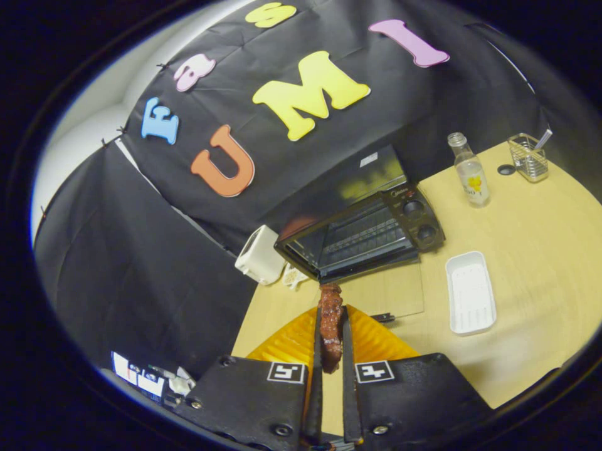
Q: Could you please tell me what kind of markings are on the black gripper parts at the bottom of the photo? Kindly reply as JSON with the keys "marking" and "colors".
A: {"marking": "square printed tags", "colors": ["black", "white"]}
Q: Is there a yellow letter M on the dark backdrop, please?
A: Yes, there is.
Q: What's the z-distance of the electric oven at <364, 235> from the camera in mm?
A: 514
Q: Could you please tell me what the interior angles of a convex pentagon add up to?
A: The interior angles of a convex pentagon add up to 540 degrees.
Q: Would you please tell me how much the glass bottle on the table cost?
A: I'm sorry, but the bottle's price can't be told from the photo.
